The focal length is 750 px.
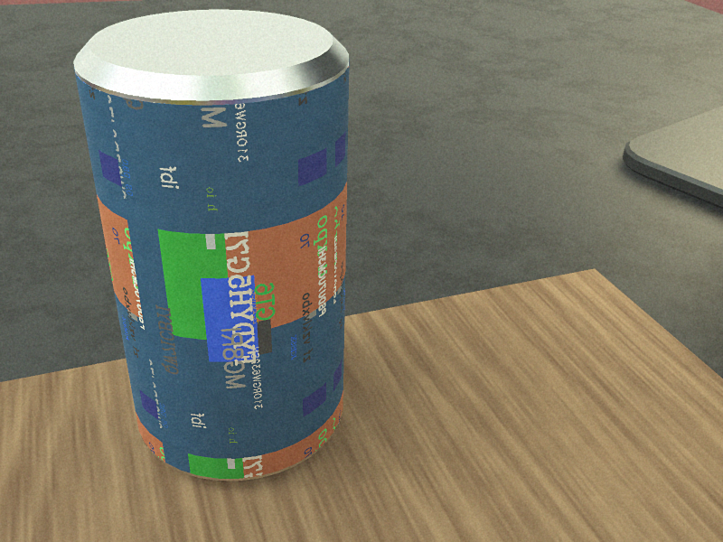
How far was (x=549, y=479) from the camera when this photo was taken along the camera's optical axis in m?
0.227

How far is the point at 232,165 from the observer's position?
0.545 ft

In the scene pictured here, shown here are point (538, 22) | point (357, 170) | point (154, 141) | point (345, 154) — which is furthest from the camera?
point (538, 22)

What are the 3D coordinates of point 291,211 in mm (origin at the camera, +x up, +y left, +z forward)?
(14, 17, 179)

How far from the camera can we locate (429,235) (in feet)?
1.164

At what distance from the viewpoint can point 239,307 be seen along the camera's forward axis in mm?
186

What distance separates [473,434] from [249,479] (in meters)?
0.073

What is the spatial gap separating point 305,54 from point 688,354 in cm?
19.0

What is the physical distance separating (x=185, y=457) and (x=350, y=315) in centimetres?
9.9

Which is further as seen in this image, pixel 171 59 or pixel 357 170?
pixel 357 170

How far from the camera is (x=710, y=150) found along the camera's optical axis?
16.77 inches

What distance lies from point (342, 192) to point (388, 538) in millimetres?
96

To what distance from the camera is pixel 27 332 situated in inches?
11.16

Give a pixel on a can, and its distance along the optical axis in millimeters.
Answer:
(224,229), 174 millimeters

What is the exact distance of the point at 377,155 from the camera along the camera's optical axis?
432 mm

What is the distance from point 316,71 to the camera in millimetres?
170

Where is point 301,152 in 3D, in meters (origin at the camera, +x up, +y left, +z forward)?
(0.027, 0.014, 0.173)

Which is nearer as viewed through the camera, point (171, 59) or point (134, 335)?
point (171, 59)
